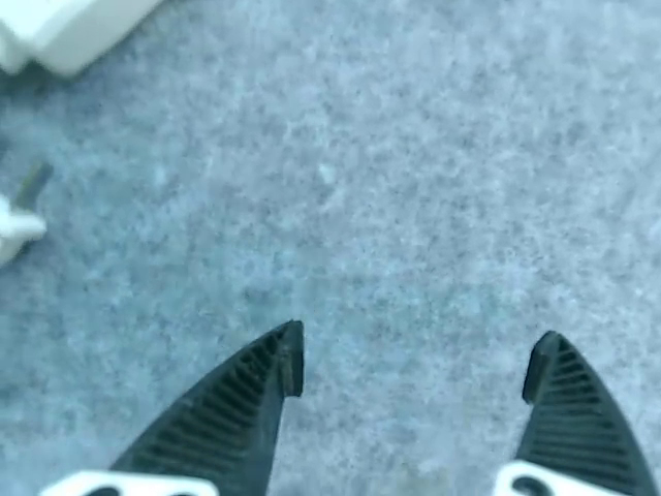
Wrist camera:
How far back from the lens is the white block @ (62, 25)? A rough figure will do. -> 11 centimetres.
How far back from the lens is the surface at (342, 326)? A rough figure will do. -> 13 centimetres.
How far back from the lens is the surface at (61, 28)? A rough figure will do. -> 11 centimetres.
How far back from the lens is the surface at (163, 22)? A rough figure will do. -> 12 centimetres.
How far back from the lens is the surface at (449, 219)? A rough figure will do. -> 13 centimetres.
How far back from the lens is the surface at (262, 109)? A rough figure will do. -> 13 centimetres.
